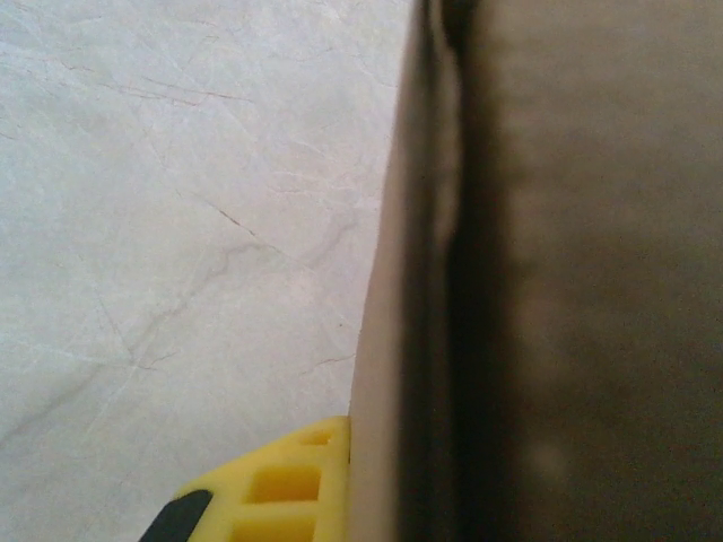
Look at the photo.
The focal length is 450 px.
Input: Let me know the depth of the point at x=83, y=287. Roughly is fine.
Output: Around 15 cm.
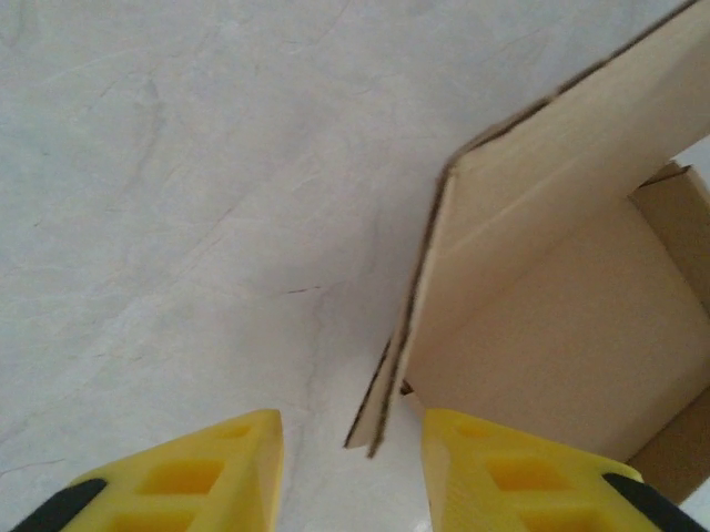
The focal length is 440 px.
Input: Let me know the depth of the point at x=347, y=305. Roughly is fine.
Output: Around 25 cm.
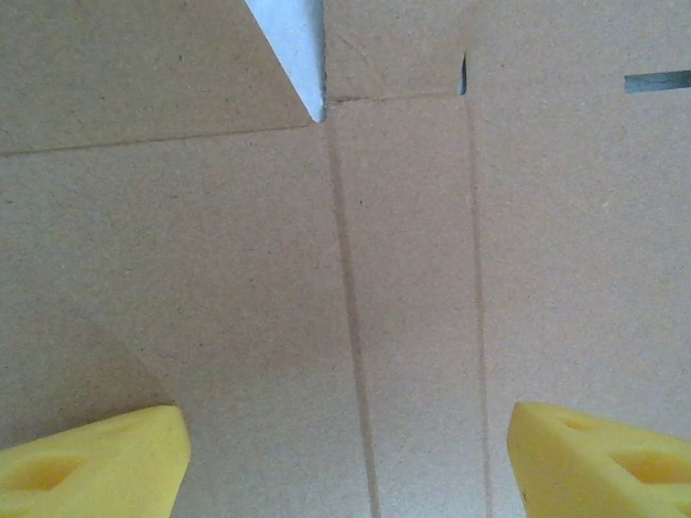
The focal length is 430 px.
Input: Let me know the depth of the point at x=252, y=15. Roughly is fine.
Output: Around 9 cm.
